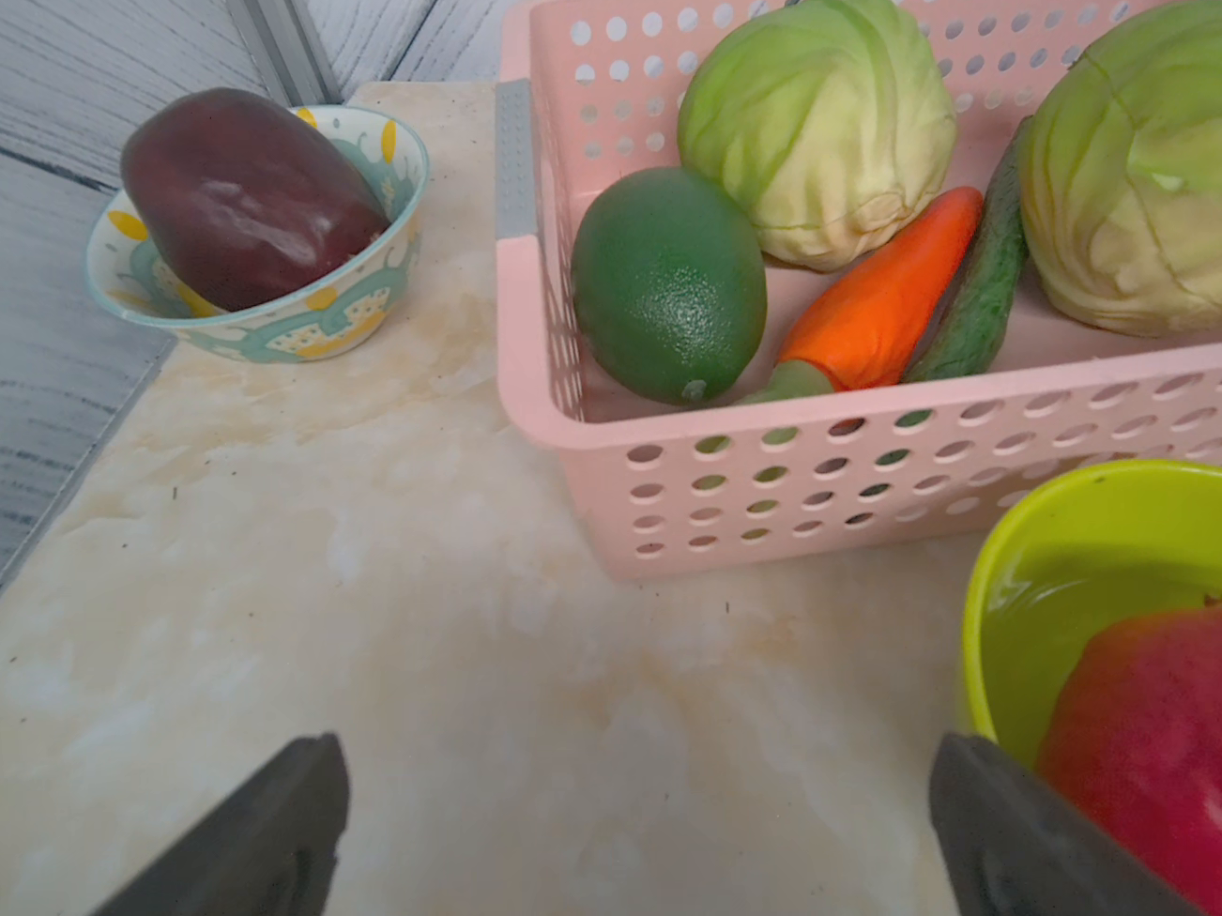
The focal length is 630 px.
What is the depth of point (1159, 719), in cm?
11.3
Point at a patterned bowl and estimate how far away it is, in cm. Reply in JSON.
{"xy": [325, 318], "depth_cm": 20.9}
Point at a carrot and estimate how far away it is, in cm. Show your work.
Location: (856, 333)
Endpoints: (838, 280), (922, 336)
Size in the image = sqrt((922 - 838)**2 + (336 - 280)**2) = 101 px
Real size ~ 3.2 cm
Depth = focal length * real size / size in the image = 630 * 3.2 / 101 = 20.0 cm
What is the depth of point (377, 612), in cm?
18.5
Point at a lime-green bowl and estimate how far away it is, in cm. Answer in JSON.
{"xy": [1132, 537], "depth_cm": 15.0}
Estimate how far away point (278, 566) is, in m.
0.195
